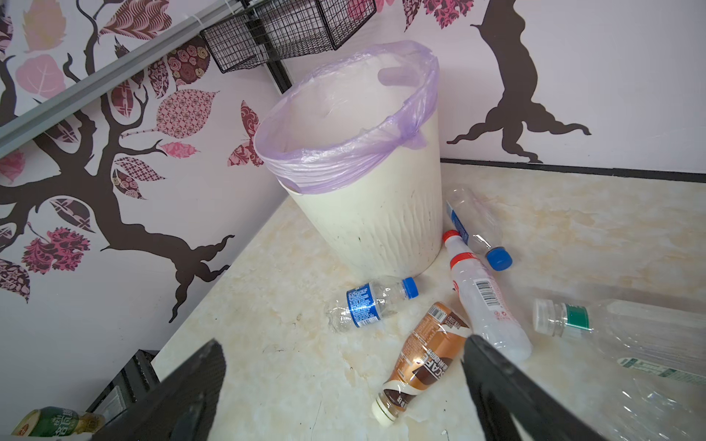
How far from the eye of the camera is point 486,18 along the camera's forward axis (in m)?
0.424

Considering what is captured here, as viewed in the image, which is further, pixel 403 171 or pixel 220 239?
pixel 220 239

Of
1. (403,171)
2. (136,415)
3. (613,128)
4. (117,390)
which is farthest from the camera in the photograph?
(117,390)

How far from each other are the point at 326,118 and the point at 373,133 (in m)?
0.259

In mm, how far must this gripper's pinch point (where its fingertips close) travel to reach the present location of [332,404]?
357

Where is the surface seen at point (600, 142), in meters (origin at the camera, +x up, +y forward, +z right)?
(0.114, 0.450, 0.472)

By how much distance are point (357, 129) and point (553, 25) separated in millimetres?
343

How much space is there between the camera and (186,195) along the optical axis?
2.040 ft

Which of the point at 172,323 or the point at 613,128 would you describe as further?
the point at 172,323

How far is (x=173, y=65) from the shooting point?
0.557m

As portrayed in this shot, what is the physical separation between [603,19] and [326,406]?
0.671 metres

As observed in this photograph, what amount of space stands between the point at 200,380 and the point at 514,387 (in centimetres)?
9.4

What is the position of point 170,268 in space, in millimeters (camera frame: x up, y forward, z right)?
(-141, 621, -434)

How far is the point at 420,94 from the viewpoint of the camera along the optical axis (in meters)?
0.252

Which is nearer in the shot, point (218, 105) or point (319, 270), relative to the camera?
point (319, 270)

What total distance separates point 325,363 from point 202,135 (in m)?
0.572

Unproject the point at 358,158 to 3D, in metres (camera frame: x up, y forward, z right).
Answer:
(0.049, 0.253, 0.016)

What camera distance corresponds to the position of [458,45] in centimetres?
47.3

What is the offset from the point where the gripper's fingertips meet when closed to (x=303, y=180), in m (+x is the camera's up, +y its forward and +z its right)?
(0.081, 0.189, -0.044)

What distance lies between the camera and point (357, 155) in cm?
25.0

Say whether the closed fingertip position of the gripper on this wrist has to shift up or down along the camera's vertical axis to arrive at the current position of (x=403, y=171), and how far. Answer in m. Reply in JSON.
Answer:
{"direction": "up", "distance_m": 0.092}

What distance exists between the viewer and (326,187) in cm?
28.2

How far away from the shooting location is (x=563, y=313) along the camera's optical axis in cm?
29.7

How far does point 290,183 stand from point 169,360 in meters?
0.518

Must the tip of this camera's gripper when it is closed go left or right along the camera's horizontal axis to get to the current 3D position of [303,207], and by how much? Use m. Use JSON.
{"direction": "left", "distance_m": 0.053}

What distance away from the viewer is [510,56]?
44.3 centimetres

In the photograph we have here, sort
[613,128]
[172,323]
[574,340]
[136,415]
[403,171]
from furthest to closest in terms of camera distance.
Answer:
[172,323] → [613,128] → [574,340] → [403,171] → [136,415]
